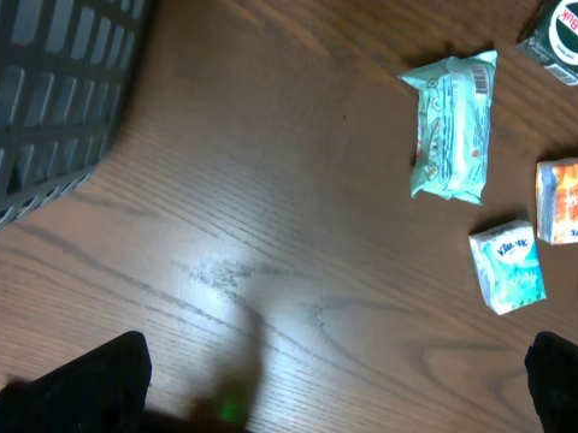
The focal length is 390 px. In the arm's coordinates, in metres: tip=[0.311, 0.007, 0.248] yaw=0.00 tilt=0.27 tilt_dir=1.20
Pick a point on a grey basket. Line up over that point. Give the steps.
Grey basket: pixel (41, 53)
Where the gripper would land: (305, 197)
Error right in the image ≈ -0.118 m
Error up in the image ≈ 0.087 m
Image right, in the arm's axes = (cos(yaw), sin(yaw)) = (cos(0.00), sin(0.00)) = (1.000, 0.000)
Image up, in the arm's axes = (-sin(yaw), cos(yaw)) = (0.000, 1.000)
Move = error right × image right + error up × image up = -0.118 × (1.000, 0.000) + 0.087 × (0.000, 1.000) = (-0.118, 0.087) m
Target = tip + move = (0.311, 0.007) + (-0.118, 0.087) = (0.193, 0.094) m
Distance to move = √((-0.118)² + 0.087²) = 0.147 m
Already lined up (within 0.02 m)? 0.147 ≥ 0.02, so no
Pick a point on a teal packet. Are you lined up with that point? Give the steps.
Teal packet: pixel (454, 82)
Where the gripper would land: (305, 197)
Error right in the image ≈ 0.114 m
Error up in the image ≈ 0.095 m
Image right, in the arm's axes = (cos(yaw), sin(yaw)) = (cos(0.00), sin(0.00)) = (1.000, 0.000)
Image up, in the arm's axes = (-sin(yaw), cos(yaw)) = (0.000, 1.000)
Move = error right × image right + error up × image up = 0.114 × (1.000, 0.000) + 0.095 × (0.000, 1.000) = (0.114, 0.095) m
Target = tip + move = (0.311, 0.007) + (0.114, 0.095) = (0.425, 0.102) m
Distance to move = √(0.114² + 0.095²) = 0.148 m
Lined up (within 0.02 m)? 0.148 ≥ 0.02, so no
